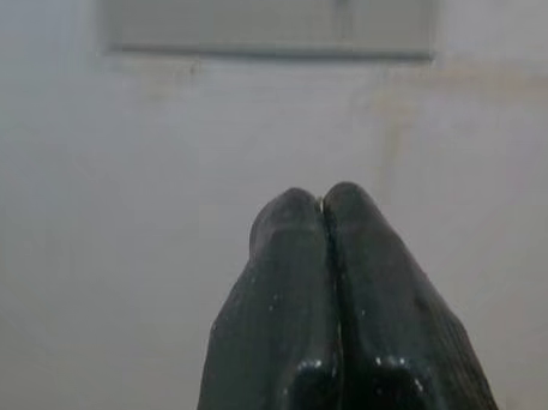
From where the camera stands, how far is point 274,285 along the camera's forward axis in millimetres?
66

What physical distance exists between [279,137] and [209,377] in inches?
14.72

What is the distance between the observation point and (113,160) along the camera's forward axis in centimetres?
47.6

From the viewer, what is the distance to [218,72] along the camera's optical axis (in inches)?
16.17

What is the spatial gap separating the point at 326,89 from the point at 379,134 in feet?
0.193

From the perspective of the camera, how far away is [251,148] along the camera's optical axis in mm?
437

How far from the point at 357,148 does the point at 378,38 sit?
92 mm

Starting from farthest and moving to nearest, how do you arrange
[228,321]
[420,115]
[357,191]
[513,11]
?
[420,115], [513,11], [357,191], [228,321]

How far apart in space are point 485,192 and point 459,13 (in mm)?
149

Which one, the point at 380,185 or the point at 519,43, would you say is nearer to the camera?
the point at 519,43

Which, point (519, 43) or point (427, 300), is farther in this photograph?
point (519, 43)

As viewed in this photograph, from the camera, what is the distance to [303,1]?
1.205 feet

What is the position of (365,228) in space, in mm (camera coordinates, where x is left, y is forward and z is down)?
(-14, 77, 4)

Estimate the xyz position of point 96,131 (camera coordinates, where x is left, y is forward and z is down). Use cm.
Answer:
(17.1, 46.6, -7.1)

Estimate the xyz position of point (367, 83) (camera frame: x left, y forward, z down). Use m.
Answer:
(-0.076, 0.388, -0.098)

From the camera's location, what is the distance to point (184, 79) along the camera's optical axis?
421 mm

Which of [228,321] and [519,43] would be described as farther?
[519,43]

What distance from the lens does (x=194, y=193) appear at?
47.3 centimetres

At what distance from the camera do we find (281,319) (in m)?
0.061

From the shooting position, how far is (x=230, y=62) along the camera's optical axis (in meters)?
0.404

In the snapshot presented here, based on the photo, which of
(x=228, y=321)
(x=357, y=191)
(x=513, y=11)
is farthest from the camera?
(x=513, y=11)

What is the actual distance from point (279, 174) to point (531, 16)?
234 mm
